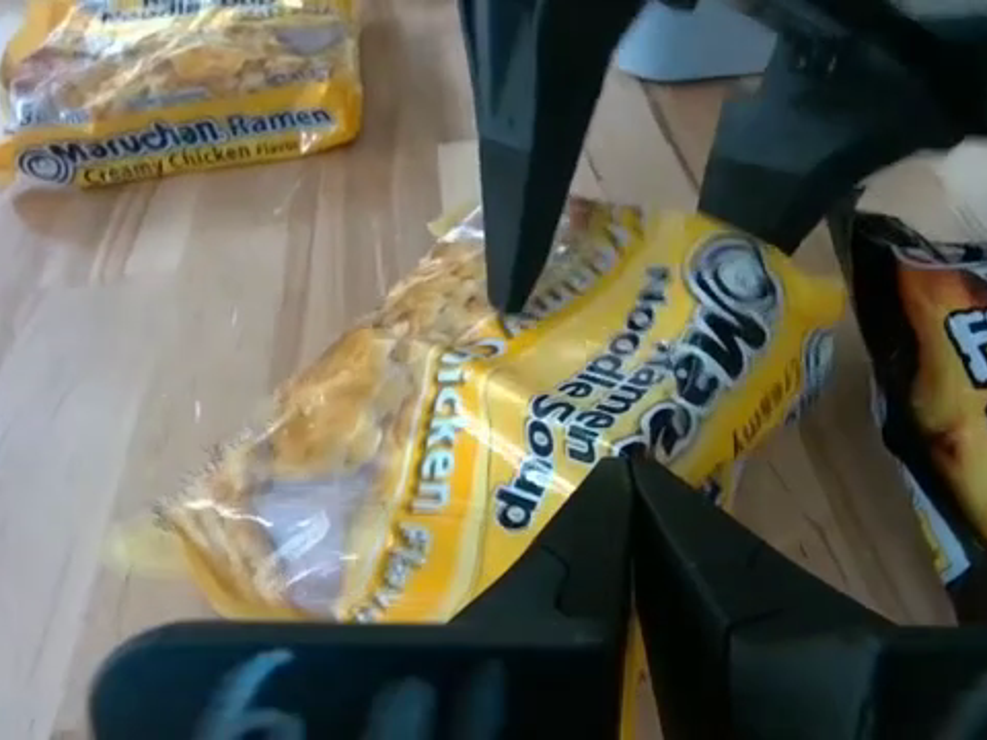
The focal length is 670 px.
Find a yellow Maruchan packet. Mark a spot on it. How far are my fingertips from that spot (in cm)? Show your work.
Where the fingertips would meet: at (635, 492), depth ≈ 11.0 cm
Yellow Maruchan packet: at (155, 89), depth ≈ 23.2 cm
Ahead = object depth - fingertip depth = 23.2 - 11.0 = 12.2 cm
Right of the fingertips ≈ -15.7 cm
Down from the fingertips ≈ -12.0 cm
Total distance = √(ahead² + right² + down²) = √(12.2² + (-15.7)² + (-12.0)²) = 23.2 cm
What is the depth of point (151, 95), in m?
0.231
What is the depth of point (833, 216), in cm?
19.4
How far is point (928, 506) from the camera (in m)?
0.147
